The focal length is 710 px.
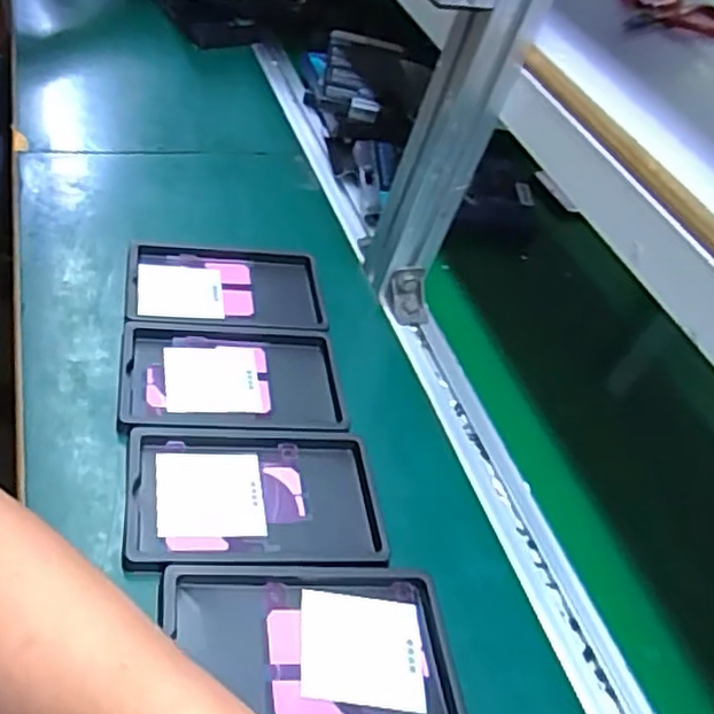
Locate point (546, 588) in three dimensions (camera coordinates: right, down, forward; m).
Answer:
(0.116, 0.144, 0.497)

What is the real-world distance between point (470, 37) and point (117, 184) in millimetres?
339

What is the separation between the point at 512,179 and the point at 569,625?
1.438 feet

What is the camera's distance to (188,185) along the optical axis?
2.120ft

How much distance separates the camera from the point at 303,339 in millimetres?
555

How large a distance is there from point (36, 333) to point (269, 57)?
1.740 ft

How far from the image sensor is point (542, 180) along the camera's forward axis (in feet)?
2.605

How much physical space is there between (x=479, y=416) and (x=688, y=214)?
230mm

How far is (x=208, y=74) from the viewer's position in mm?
821

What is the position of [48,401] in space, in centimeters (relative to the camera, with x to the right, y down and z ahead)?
(-21.0, 3.0, 46.1)

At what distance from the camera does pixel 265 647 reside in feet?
1.345

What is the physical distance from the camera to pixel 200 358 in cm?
52.4

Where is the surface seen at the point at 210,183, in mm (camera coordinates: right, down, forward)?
(-140, -167, 654)

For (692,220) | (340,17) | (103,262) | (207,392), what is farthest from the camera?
(340,17)

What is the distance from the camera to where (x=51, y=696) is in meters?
0.270

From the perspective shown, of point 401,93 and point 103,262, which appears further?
point 401,93

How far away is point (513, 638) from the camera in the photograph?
46.3 centimetres

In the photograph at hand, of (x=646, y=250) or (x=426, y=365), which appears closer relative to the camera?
(x=646, y=250)

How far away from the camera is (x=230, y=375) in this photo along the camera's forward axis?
1.704 feet

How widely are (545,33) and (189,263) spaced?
31.5 centimetres

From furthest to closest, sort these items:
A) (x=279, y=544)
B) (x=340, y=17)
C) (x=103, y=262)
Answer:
1. (x=340, y=17)
2. (x=103, y=262)
3. (x=279, y=544)

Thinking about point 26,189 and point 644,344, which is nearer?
point 26,189

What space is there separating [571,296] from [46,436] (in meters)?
0.538
